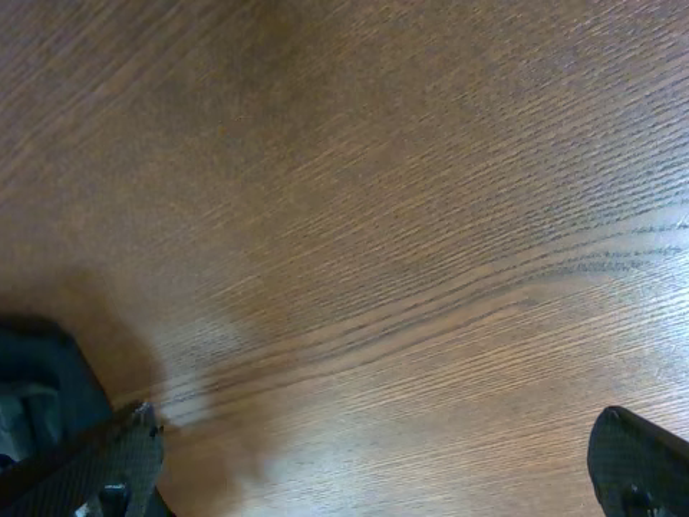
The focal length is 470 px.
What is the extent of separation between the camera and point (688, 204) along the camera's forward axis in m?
0.175

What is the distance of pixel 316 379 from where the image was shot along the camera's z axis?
0.263 meters

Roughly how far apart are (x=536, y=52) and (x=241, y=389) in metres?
0.234

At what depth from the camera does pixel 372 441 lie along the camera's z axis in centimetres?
27.2

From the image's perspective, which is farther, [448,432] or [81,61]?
[448,432]

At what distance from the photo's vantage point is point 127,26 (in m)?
0.209

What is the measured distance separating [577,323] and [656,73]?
108 millimetres

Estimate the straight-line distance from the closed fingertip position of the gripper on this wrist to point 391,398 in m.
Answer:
0.167

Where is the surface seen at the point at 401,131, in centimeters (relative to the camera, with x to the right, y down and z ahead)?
(2.4, -5.3, 19.4)

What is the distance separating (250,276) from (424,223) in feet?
0.315

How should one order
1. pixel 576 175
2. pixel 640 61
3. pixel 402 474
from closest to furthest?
1. pixel 640 61
2. pixel 576 175
3. pixel 402 474

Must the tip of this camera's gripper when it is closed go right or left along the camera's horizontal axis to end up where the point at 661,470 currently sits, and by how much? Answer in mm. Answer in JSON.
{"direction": "right", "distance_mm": 44}

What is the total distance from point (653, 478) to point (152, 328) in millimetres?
265

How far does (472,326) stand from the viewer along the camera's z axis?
0.732 feet

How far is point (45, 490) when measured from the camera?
0.216 ft

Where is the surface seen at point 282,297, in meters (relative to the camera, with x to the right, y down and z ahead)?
(-0.032, 0.021, 0.246)

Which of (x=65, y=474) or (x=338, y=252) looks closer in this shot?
(x=65, y=474)

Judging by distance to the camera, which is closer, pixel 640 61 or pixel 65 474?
pixel 65 474

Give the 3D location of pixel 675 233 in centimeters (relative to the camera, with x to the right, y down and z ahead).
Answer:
(13.5, -1.0, 18.0)

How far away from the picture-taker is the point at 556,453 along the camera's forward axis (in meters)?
0.241

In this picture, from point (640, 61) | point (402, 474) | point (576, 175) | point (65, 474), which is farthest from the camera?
point (402, 474)

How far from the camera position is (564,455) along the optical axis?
0.788 ft

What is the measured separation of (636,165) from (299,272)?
6.17 inches

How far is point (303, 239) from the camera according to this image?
22.8 cm

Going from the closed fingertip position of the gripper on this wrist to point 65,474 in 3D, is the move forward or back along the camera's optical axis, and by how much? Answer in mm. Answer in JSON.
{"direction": "back", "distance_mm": 25}

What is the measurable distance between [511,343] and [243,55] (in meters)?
0.179

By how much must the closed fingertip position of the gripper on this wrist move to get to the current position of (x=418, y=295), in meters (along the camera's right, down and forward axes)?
(0.030, -0.017, 0.129)
